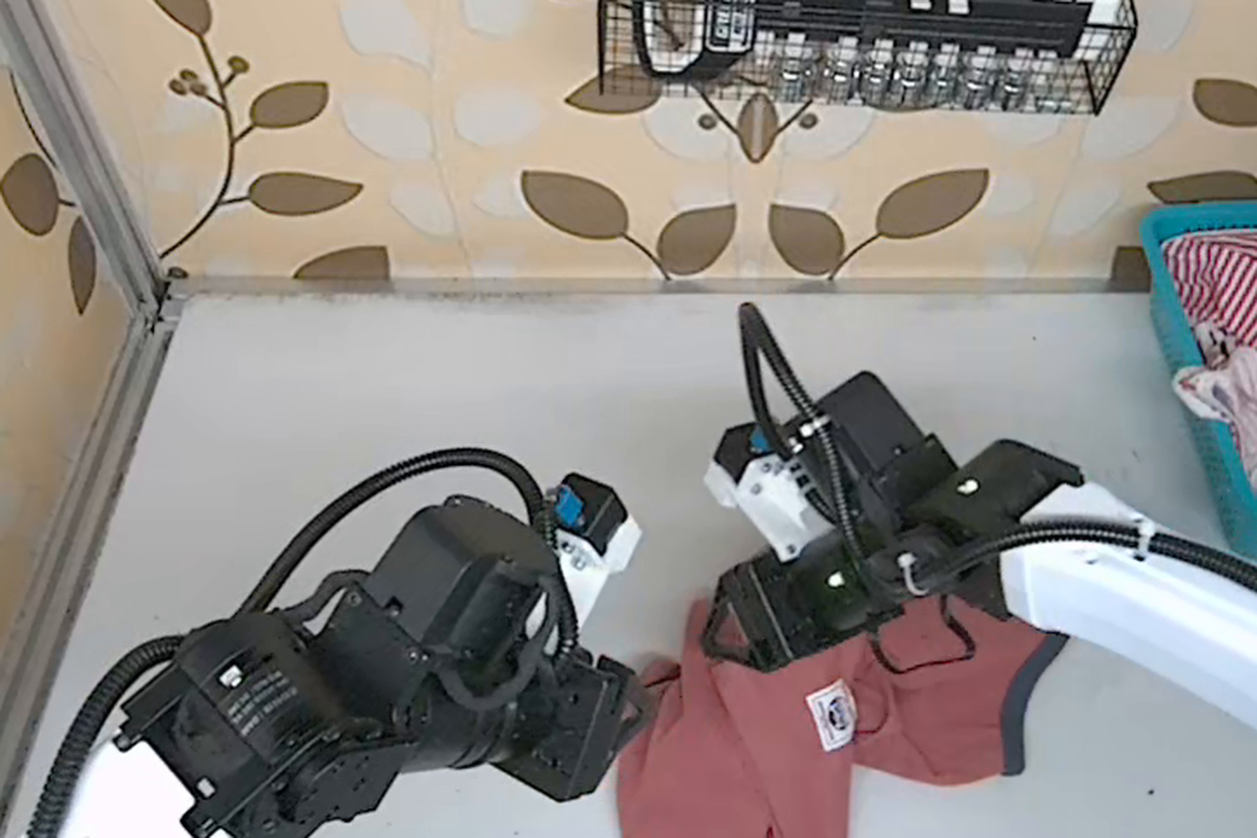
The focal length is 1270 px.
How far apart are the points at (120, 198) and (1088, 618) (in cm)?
96.4
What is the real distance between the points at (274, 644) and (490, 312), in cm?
76.1
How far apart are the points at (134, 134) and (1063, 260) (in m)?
0.867
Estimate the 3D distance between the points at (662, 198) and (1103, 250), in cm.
42.9
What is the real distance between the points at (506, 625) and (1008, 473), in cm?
26.8
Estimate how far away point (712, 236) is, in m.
1.218
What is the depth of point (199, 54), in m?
1.071
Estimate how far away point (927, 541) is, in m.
0.629
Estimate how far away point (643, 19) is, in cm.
86.2
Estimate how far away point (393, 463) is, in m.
0.653
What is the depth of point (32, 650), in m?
1.040
